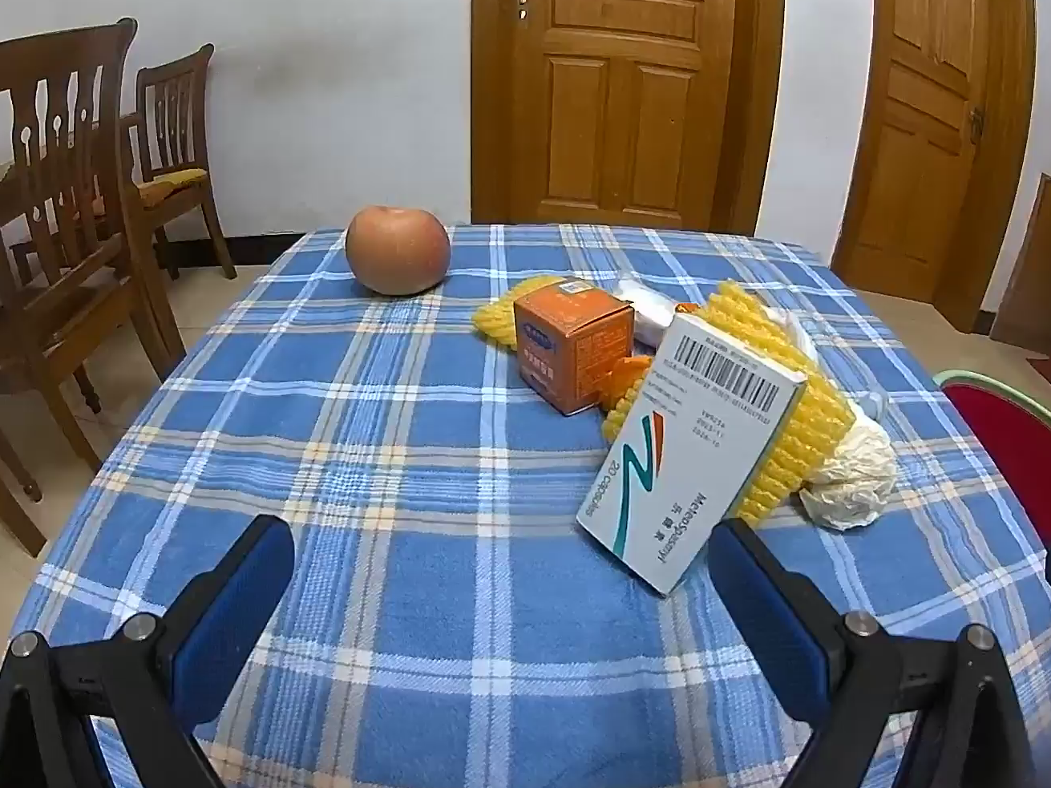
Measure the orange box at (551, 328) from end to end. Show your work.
Actual size ≈ 5.8 cm
Opposite edges: (513, 303), (611, 369)
Apparent size = √((611 − 513)² + (369 − 303)²) = 118 px
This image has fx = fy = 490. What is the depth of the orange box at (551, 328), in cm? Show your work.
Depth = focal length × actual size / apparent size = 490 × 5.8 / 118 = 24.1 cm
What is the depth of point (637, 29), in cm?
133.5
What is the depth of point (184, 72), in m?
1.218
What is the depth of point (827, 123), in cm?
121.7
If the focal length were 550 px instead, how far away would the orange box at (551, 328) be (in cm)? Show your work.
Depth = focal length × actual size / apparent size = 550 × 5.8 / 118 = 27.0 cm
